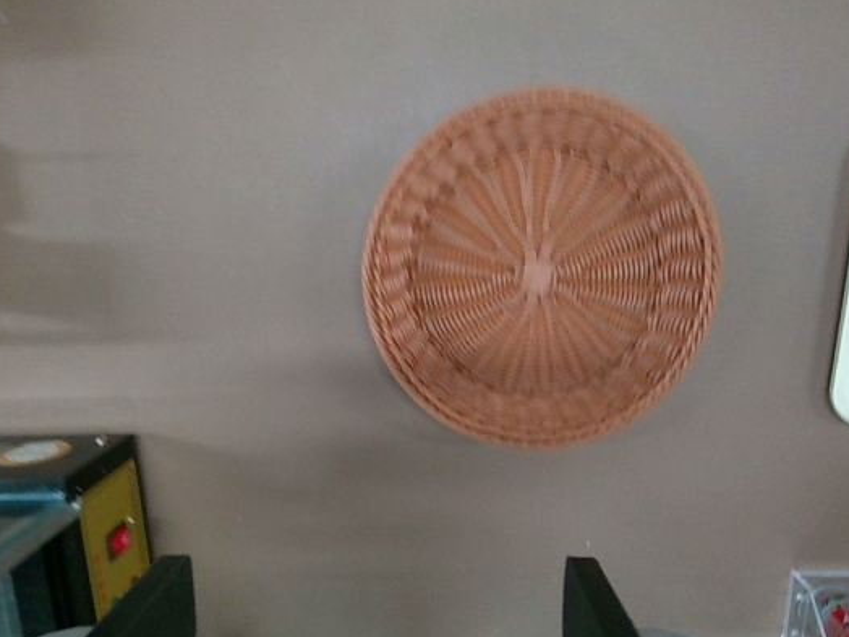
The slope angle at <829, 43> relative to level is 0°.
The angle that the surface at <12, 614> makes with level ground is 19°.
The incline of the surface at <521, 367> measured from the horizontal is 6°.
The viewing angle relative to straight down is 8°.
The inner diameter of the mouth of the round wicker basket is 27.4 cm.
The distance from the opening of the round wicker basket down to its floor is 5.0 cm.
